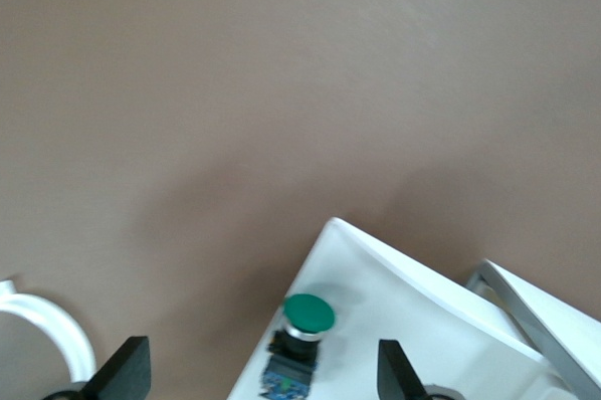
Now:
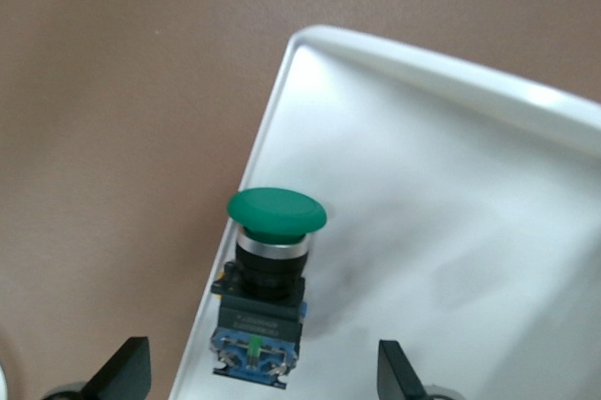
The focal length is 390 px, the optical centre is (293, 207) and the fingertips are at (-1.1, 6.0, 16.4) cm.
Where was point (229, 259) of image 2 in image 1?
[277, 331]
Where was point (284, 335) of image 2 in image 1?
[303, 380]
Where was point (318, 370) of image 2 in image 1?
out of view
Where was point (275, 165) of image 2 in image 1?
[313, 282]
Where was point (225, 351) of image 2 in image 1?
[267, 384]
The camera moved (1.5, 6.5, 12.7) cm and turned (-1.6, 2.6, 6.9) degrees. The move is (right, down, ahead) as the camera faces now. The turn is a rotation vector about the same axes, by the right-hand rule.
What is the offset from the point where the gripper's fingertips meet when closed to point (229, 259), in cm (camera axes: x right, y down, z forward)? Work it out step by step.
Same point in image 1: (277, 331)
Lens distortion: small
With the camera's turn undone = (277, 331) rotated by (1.6, -2.6, -6.9) degrees = (274, 321)
Disparity in y = 321 - 259 = 62 px
Pixels from centre = 321 - 207 = 114 px
Depth = (focal length × move down - pixels from centre × move ahead) / disparity = (390 × 6.5 - 114 × 12.7) / 62 = (2535 - 1447.8) / 62 = 1087.2 / 62 = 17.5 cm
Right of the camera = (x - centre x) × depth / focal length = (229 - 293) × 17.5 / 390 = -2.9 cm
Down from the camera = (y - centre y) × depth / focal length = (259 - 207) × 17.5 / 390 = 2.3 cm
Offset = (right, down, depth) - fingertips = (-2.9, 2.3, 17.5) - (-1.1, 6.0, 16.4) = (-1.8, -3.7, 1.1) cm
Is that point where the fingertips would close? no
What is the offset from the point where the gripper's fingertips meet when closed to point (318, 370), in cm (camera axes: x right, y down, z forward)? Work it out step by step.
Same point in image 1: out of view, so can't triangulate
Depth ≈ 21.2 cm
Right of the camera = (x - centre x) × depth / focal length = (318 - 293) × 21.2 / 390 = 1.4 cm
Down from the camera = (y - centre y) × depth / focal length = (370 - 207) × 21.2 / 390 = 8.9 cm
Offset = (right, down, depth) - fingertips = (1.4, 8.9, 21.2) - (-1.1, 6.0, 16.4) = (2.5, 2.9, 4.8) cm
Is that point where the fingertips would close? no
